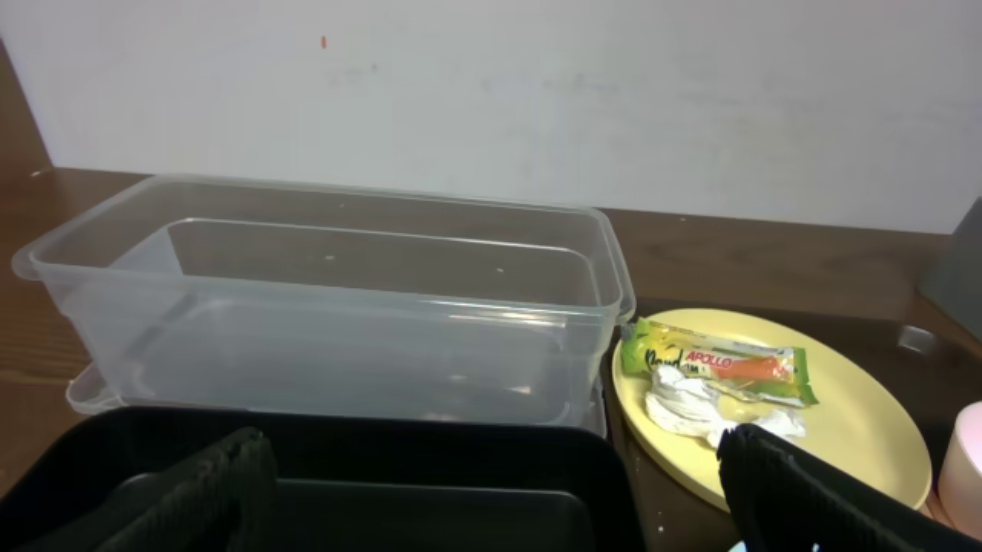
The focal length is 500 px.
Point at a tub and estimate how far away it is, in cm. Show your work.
Position in the image: (322, 308)
Endpoints: (48, 290), (628, 315)
Size in pixels = √((628 - 48)² + (315 - 290)²) = 581 px
Physical size ≈ 29.8 cm
Distance = focal length × physical size / size in pixels = 500 × 29.8 / 581 = 25.6 cm
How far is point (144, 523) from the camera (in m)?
0.06
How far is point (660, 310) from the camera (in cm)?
42.6
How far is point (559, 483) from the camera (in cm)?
27.0
